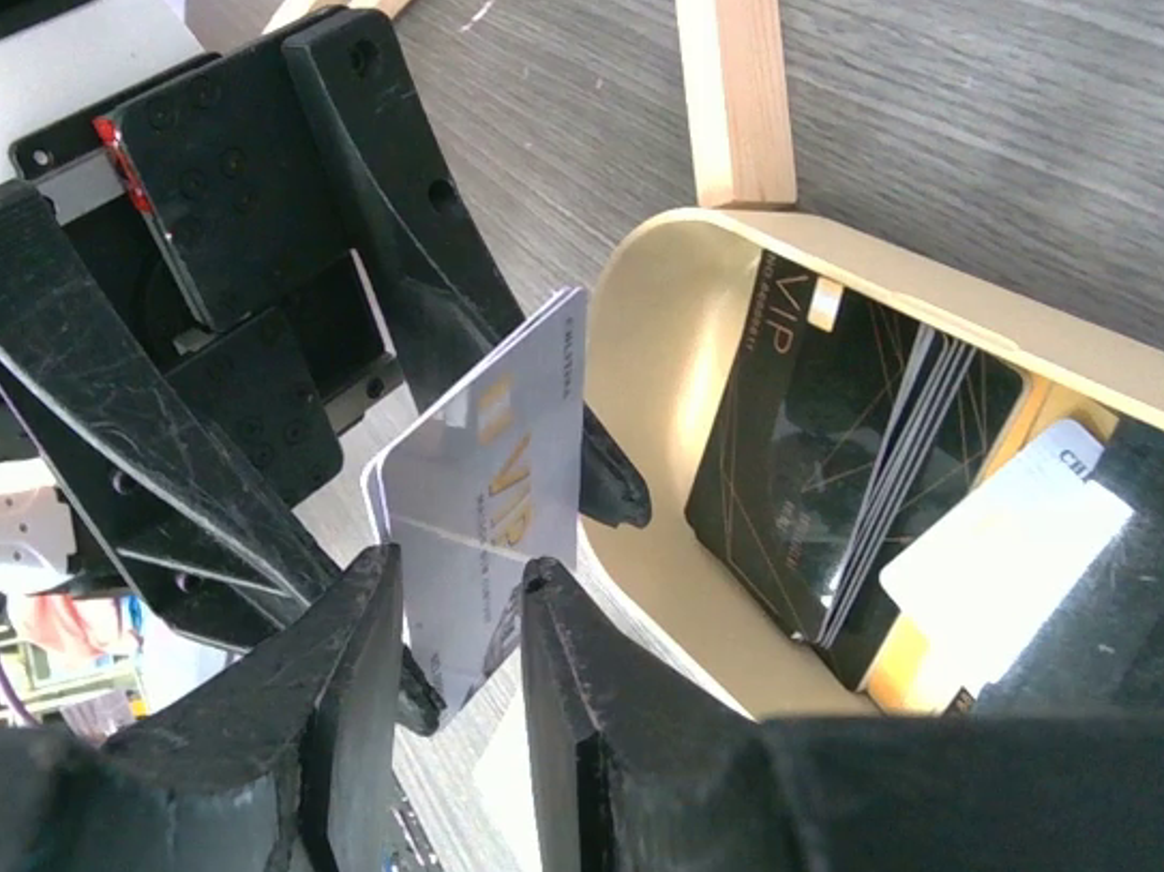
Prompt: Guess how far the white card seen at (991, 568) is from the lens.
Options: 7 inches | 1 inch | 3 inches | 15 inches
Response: 7 inches

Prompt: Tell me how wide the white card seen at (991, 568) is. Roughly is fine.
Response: 1 inch

